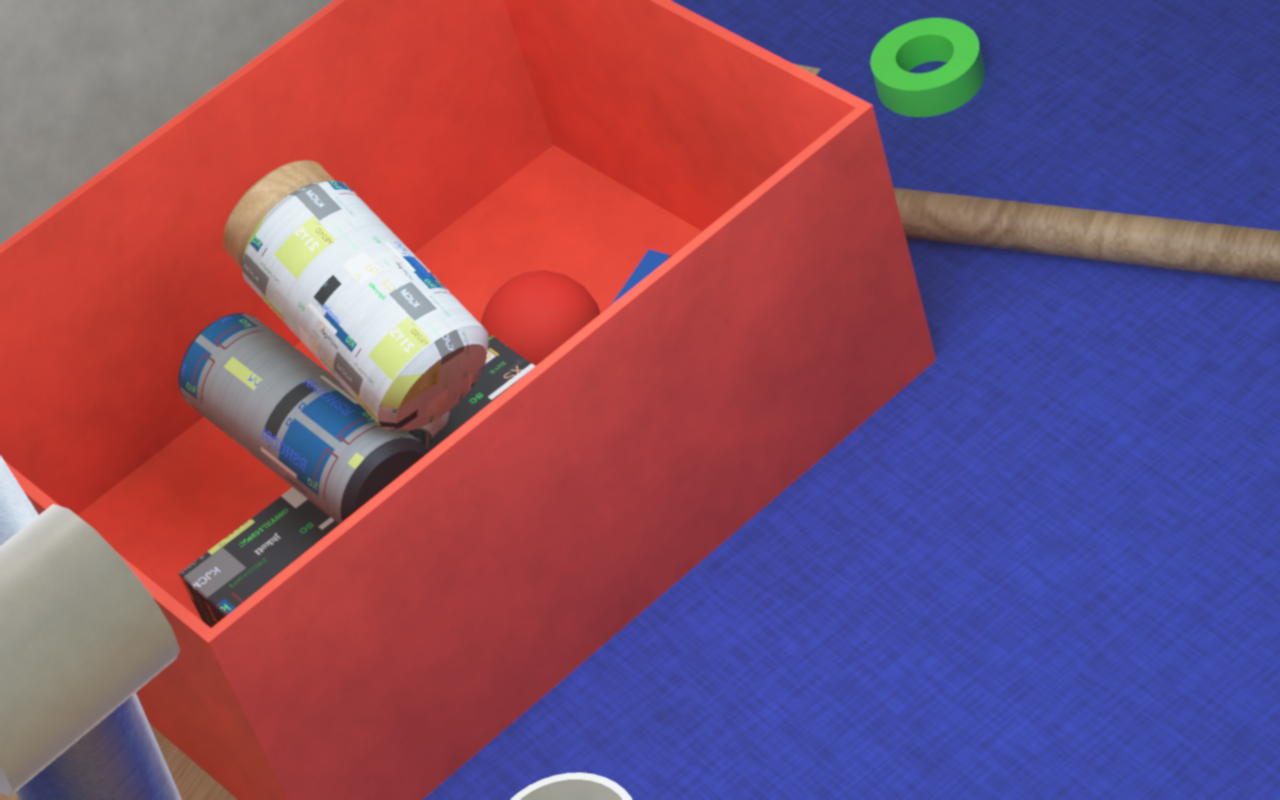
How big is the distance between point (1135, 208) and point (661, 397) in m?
0.312

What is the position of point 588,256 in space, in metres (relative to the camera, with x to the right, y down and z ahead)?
(-0.027, -0.076, 1.759)

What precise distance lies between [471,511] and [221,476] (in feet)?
0.921

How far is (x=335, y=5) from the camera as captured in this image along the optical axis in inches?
66.33

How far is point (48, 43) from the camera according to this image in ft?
7.137

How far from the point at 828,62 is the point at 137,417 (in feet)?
1.411

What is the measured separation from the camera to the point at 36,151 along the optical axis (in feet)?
7.250

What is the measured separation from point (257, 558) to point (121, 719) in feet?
1.779

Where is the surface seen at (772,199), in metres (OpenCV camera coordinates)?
(0.061, -0.092, 1.512)

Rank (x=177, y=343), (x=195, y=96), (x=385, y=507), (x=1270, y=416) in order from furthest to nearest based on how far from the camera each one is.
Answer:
(x=195, y=96), (x=177, y=343), (x=1270, y=416), (x=385, y=507)

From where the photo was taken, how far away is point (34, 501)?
1.481 m

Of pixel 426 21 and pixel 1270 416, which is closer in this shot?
pixel 1270 416

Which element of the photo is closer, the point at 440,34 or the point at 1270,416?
the point at 1270,416

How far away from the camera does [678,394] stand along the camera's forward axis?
1526mm

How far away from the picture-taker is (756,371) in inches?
61.30

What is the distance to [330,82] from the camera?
5.587 feet

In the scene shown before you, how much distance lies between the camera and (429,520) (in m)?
1.450
